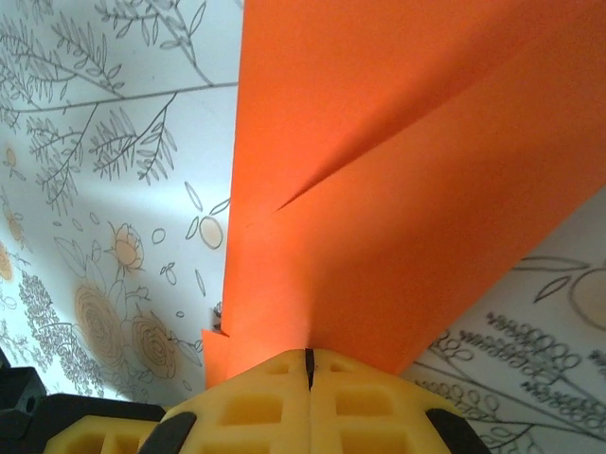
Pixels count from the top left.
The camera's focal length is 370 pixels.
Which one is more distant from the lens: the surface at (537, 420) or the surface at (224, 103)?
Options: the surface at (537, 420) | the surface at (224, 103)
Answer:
the surface at (224, 103)
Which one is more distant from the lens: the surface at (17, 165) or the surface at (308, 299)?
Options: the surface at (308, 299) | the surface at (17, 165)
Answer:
the surface at (17, 165)
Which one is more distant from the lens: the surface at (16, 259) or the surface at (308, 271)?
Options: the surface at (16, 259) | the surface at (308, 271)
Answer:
the surface at (16, 259)
